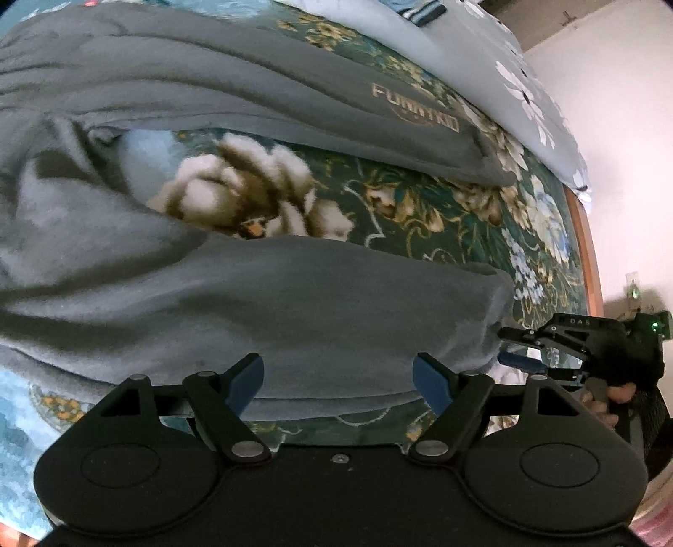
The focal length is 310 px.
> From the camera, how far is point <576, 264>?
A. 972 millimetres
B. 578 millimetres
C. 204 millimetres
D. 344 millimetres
B.
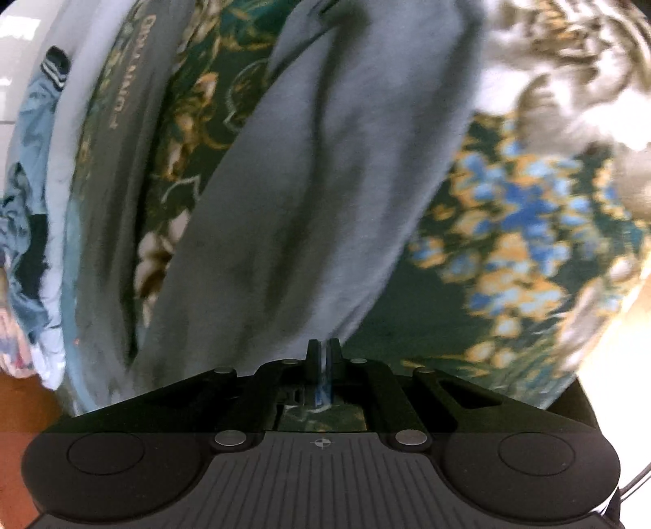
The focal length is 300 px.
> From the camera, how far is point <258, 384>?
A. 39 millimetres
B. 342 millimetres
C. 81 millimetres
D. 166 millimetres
C.
